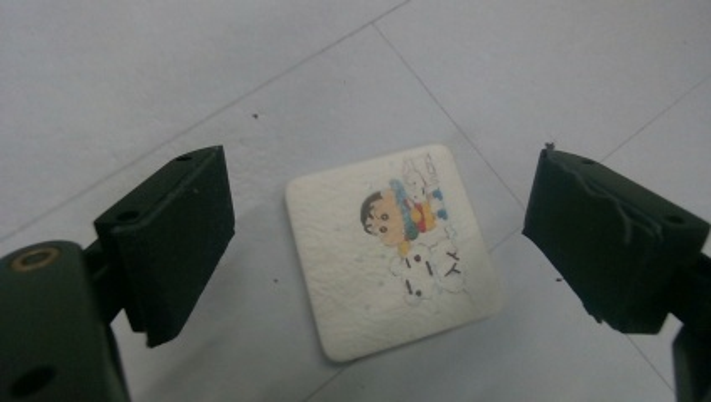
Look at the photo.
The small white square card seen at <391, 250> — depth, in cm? Somewhere near 11.7 cm.
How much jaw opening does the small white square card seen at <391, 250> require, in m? Best guess: 0.059 m.
